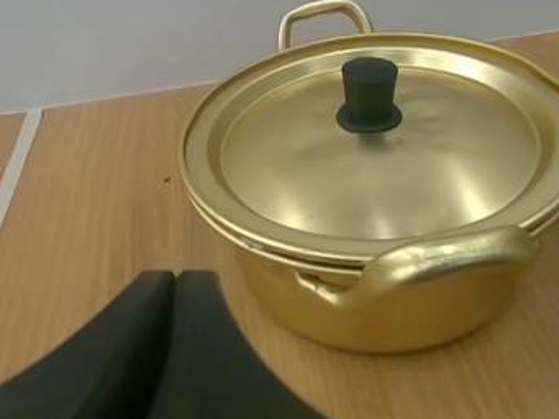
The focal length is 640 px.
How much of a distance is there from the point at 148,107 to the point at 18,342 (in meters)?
0.21

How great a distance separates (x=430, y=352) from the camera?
0.27 meters

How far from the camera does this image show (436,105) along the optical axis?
0.909 feet

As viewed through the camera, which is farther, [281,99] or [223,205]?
[281,99]

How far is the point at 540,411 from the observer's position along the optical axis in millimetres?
248

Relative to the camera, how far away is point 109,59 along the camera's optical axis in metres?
0.45

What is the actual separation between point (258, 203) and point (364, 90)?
62mm

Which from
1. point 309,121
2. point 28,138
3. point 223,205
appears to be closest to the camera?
point 223,205

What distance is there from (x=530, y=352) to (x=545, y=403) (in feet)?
0.07

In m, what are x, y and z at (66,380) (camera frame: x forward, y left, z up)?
(0.077, 0.025, -0.020)

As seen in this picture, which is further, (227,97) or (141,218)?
(141,218)

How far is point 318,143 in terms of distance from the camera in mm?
263

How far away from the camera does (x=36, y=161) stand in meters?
0.41

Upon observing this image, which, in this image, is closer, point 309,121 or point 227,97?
point 309,121

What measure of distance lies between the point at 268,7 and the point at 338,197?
24.7 cm

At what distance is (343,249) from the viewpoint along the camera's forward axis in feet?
0.71

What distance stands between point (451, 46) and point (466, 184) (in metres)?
0.11

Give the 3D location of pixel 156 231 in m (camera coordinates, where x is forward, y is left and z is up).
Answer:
(0.347, 0.067, -0.011)

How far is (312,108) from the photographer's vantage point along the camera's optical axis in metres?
0.29

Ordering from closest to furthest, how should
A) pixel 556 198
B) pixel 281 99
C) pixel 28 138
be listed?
pixel 556 198
pixel 281 99
pixel 28 138

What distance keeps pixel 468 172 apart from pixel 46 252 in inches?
8.76

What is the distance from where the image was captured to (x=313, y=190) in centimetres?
24.5

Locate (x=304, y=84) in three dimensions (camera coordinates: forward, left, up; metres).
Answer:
(0.318, -0.012, 0.064)
